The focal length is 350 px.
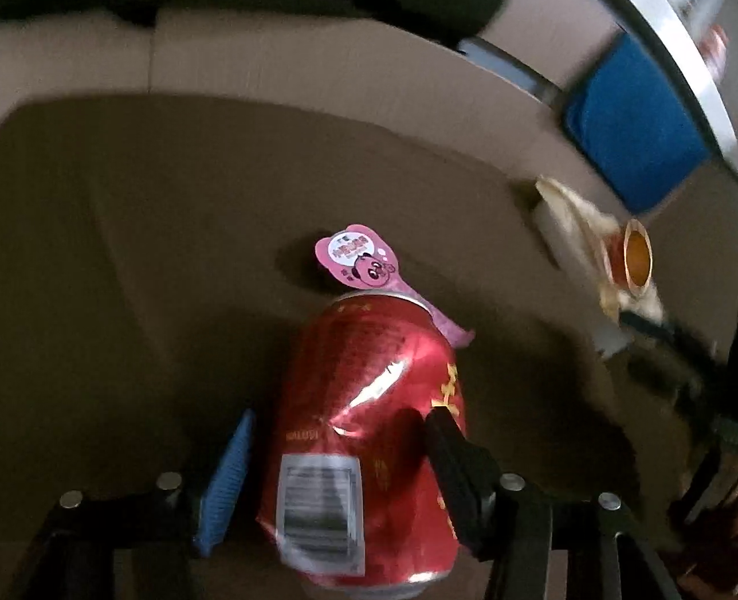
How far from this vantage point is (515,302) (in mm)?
256

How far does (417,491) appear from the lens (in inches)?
3.77

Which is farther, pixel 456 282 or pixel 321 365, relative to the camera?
pixel 456 282

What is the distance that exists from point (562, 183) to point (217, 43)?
47.0cm

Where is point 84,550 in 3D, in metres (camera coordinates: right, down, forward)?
(-0.059, 0.053, 0.041)

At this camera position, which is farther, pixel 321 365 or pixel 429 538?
pixel 321 365

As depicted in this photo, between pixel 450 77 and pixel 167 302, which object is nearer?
pixel 167 302

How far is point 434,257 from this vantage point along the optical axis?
0.25 m

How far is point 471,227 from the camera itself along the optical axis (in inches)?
11.46

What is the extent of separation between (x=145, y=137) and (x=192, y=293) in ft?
0.51

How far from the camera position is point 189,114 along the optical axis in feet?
0.80

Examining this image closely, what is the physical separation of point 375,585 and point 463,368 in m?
0.14

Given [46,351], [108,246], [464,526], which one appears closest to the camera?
[464,526]

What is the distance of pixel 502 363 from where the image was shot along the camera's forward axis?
0.703ft

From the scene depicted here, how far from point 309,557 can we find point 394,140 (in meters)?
0.35

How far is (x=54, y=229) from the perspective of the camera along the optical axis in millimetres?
139

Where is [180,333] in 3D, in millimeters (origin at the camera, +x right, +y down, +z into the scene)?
(-85, 14, 143)

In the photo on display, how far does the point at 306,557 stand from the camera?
0.256 ft

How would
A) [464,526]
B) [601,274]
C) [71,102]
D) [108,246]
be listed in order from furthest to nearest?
[601,274] > [71,102] > [108,246] > [464,526]

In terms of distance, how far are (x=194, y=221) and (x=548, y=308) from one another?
0.27 metres

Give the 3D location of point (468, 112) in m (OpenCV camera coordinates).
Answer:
(0.114, -0.208, 0.342)

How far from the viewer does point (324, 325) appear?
127mm

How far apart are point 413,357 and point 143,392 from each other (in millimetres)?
110
